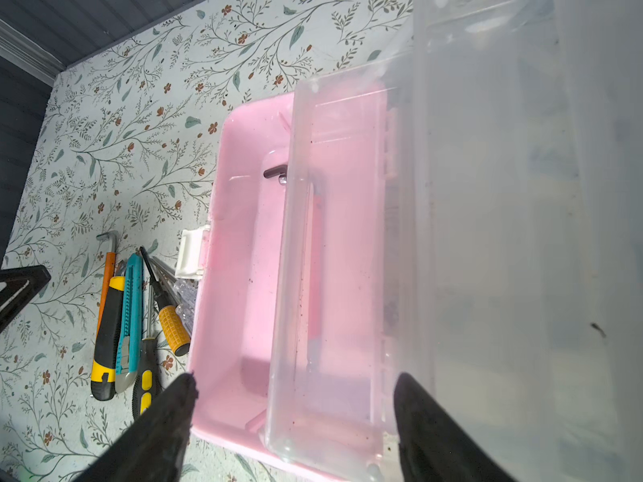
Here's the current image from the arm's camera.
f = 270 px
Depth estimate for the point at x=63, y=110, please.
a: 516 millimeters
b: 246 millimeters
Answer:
a
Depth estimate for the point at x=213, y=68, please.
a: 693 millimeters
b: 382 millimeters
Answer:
b
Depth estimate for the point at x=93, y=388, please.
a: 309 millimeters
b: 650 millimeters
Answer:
a
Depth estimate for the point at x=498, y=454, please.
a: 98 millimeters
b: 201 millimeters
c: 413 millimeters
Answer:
b
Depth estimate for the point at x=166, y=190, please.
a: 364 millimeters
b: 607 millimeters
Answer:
a
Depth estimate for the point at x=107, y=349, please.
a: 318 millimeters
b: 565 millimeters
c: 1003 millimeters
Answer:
a
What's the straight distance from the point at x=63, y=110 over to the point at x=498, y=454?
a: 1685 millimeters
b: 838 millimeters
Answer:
b
